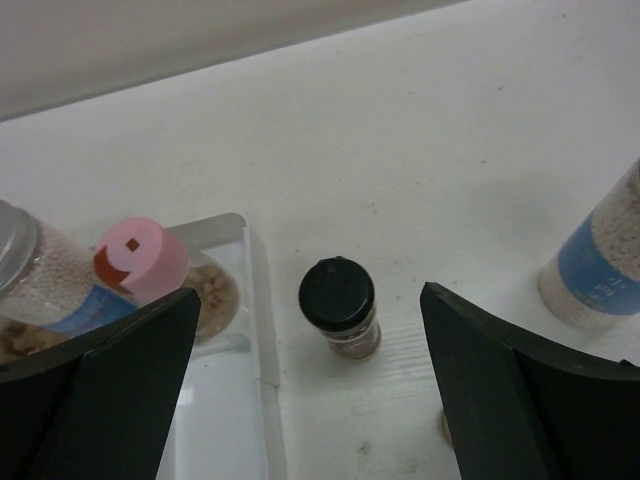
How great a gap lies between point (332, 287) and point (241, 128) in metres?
0.27

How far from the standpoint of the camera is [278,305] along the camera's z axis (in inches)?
12.62

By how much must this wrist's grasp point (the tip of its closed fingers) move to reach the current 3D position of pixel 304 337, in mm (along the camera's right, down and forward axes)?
(-8, 54, 156)

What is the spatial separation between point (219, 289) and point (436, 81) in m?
0.30

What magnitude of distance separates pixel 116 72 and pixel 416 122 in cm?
37.9

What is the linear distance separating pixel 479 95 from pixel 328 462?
13.72 inches

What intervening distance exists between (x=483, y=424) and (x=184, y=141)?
409 mm

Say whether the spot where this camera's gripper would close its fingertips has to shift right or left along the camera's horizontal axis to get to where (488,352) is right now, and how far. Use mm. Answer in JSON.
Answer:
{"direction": "right", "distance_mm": 42}

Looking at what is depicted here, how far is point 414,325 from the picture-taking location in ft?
0.97

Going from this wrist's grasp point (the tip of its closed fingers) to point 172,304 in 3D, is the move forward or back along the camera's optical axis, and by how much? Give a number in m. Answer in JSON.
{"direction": "back", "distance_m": 0.025}

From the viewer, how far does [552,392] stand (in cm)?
6.3

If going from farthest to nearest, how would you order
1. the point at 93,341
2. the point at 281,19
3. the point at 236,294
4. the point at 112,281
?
the point at 281,19 > the point at 236,294 > the point at 112,281 > the point at 93,341

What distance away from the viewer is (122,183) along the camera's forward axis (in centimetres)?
41.2

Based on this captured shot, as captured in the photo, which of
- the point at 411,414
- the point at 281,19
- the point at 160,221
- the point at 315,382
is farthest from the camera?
the point at 281,19

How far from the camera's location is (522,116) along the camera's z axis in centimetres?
36.1

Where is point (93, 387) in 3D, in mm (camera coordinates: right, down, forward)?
(-48, 30, 82)

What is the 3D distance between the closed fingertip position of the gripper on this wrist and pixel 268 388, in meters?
0.15

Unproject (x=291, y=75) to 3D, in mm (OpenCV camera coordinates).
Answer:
(-34, -188, 439)

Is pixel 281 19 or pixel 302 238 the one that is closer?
pixel 302 238

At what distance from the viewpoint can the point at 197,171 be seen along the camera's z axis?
40.0 centimetres

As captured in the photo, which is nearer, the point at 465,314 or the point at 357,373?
the point at 465,314

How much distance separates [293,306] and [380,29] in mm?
335

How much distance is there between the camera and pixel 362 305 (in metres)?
0.20

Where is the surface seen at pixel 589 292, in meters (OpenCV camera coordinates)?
(0.157, 0.029, 0.228)

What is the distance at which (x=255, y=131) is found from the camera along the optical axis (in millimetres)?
410

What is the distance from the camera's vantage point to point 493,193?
33.2 cm

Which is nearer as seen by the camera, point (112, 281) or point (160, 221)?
point (112, 281)
